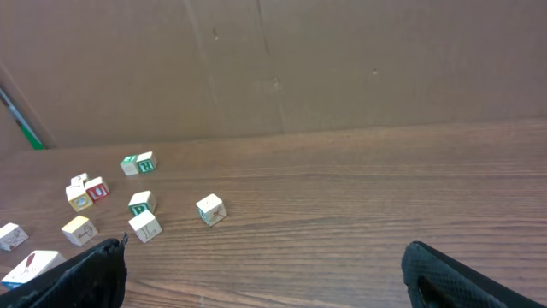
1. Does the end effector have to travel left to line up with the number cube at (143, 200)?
yes
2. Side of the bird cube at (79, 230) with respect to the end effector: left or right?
Left!
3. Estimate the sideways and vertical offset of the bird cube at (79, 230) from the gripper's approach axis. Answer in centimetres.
The in-plane displacement from the gripper axis to the bird cube at (79, 230) amounts to 29.2 cm to the left and 20.8 cm down.
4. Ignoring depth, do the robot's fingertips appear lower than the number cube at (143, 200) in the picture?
Yes.
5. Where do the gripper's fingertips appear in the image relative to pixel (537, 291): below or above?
In the image, the gripper's fingertips are above pixel (537, 291).
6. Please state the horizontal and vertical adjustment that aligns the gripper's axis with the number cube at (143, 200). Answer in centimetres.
It's 20.7 cm to the left and 18.2 cm down.
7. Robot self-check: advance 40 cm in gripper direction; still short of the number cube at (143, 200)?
no
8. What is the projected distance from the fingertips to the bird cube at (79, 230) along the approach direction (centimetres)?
25.5 cm along the approach axis.
